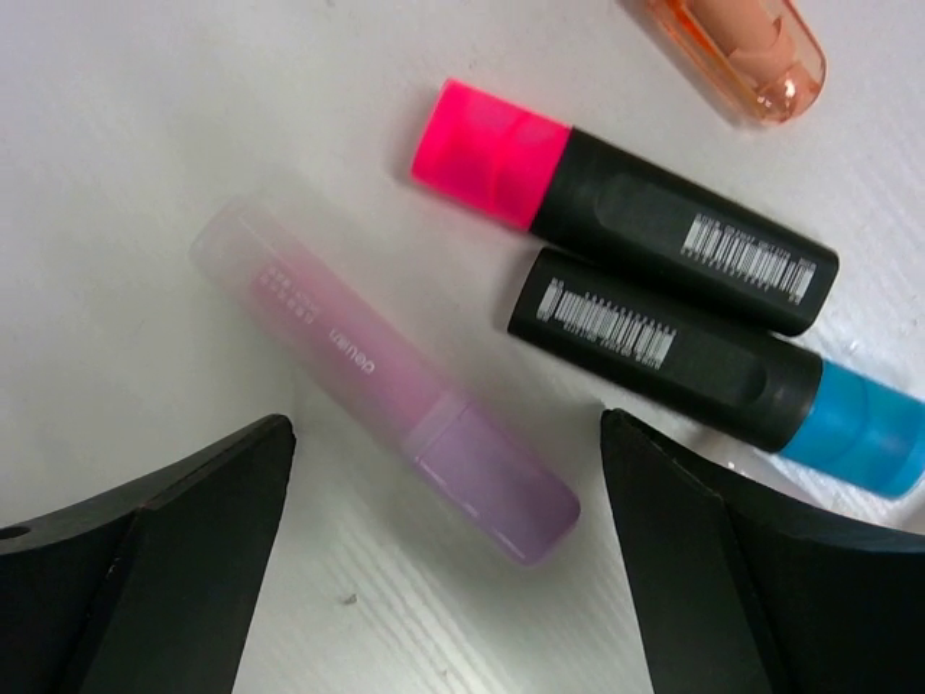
1. From the viewpoint of someone looking back toward the camera, is the pale pink marker @ column 383, row 383 right of the pink-capped highlighter @ column 620, row 210?
yes
2. To tow the pale pink marker @ column 383, row 383 farther from the pink-capped highlighter @ column 620, row 210, which way should the robot drag it, right or left?
left
